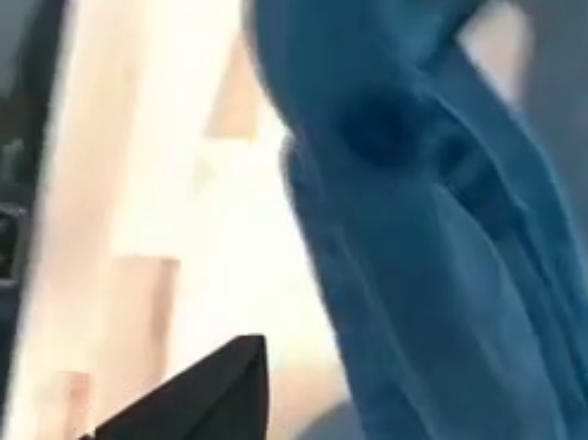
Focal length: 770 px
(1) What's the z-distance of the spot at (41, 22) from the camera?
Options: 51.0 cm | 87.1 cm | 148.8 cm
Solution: 51.0 cm
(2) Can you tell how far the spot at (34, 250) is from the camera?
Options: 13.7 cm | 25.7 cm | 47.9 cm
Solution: 47.9 cm
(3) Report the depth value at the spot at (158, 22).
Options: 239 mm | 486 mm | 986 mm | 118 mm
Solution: 486 mm
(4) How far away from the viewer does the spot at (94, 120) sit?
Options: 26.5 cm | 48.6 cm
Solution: 48.6 cm
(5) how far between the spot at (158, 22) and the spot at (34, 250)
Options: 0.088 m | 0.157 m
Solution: 0.157 m
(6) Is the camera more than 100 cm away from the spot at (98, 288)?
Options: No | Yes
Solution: No
